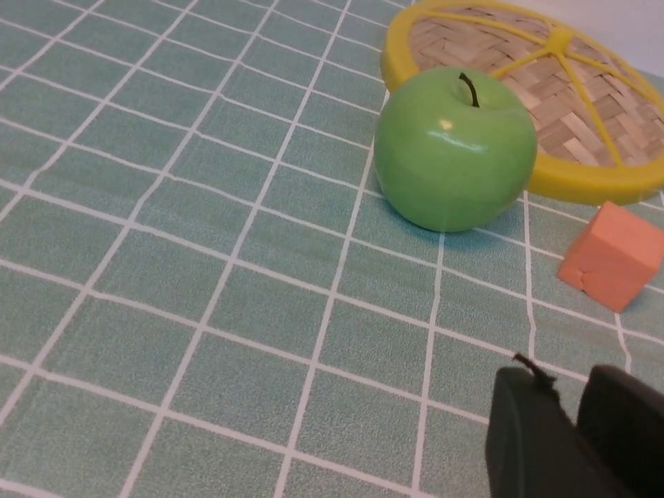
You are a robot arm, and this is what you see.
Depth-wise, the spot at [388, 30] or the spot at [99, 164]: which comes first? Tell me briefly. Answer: The spot at [99, 164], it seems.
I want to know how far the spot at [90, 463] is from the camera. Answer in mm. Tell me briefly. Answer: 205 millimeters, roughly.
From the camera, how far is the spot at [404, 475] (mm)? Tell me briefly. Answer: 232 millimeters or so.
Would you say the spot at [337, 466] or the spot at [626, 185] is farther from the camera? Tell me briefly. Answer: The spot at [626, 185] sits farther back.
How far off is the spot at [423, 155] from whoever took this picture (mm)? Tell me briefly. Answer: 290 millimeters or so.
